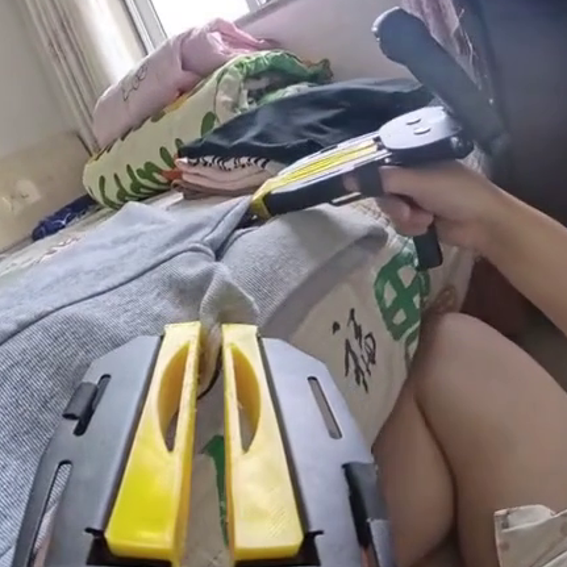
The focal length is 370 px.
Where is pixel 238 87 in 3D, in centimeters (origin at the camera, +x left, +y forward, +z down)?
(16.3, 150.0, -85.6)

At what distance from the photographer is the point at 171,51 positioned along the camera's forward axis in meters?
1.666

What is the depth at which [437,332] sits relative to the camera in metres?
0.671

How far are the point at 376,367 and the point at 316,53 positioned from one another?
215.0 cm

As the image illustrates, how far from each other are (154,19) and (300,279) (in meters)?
3.628

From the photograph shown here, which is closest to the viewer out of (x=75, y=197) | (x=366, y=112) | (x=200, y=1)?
(x=366, y=112)

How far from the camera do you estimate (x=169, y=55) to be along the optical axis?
5.519 ft

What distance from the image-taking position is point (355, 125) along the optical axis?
805 mm

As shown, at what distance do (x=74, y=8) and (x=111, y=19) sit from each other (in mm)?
359

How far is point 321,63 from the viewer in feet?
6.571

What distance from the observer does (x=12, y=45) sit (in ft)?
9.579

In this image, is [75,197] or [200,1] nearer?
[200,1]

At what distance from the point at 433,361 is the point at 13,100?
176.69 inches

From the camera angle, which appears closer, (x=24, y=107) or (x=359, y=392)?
(x=359, y=392)

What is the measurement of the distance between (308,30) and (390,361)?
2.179 meters

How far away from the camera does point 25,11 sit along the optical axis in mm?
2800

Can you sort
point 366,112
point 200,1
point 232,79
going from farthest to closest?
point 200,1 > point 232,79 > point 366,112

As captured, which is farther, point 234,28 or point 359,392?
point 234,28

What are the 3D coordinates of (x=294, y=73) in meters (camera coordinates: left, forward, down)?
(-0.094, 1.811, -1.105)

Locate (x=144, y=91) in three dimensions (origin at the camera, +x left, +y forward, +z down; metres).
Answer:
(0.749, 1.881, -1.125)

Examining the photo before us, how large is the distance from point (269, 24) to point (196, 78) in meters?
0.813

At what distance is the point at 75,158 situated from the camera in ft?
11.989

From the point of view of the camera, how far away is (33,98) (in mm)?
3223
